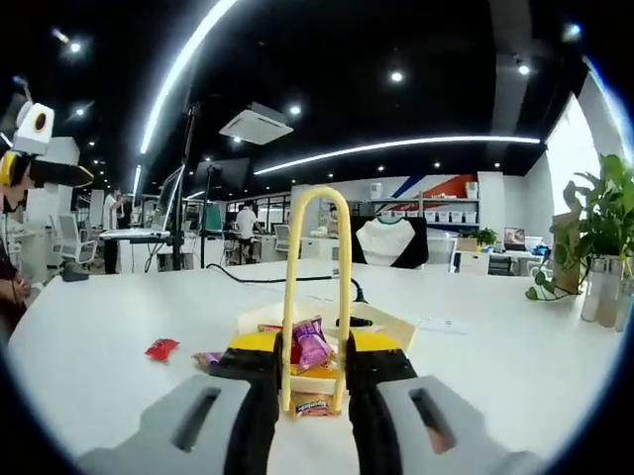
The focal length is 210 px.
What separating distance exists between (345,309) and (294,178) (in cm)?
597.5

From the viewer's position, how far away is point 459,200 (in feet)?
12.116

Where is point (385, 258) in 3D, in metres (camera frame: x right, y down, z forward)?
(0.348, 0.110, 0.979)

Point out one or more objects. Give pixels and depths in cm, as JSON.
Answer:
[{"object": "wrapped snack", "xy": [311, 404], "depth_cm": 12.6}]

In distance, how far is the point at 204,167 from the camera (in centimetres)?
173.6

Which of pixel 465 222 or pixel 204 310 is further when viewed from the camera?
pixel 465 222

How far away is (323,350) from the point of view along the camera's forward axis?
15.8 centimetres

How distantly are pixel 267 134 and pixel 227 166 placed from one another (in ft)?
5.298

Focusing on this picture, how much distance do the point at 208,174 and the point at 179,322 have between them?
5.829ft

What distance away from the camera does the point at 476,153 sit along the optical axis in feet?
10.619

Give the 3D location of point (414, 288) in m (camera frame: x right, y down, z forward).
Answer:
(0.276, 0.145, 0.518)

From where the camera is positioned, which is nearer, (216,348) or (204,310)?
(216,348)

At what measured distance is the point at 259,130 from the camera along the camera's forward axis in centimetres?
292.6

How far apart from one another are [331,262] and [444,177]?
15.387 feet

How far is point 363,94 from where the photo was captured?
239.7 cm

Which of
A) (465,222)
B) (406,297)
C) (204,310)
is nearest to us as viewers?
(204,310)

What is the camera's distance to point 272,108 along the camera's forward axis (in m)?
2.824

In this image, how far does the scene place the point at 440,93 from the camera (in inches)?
77.20
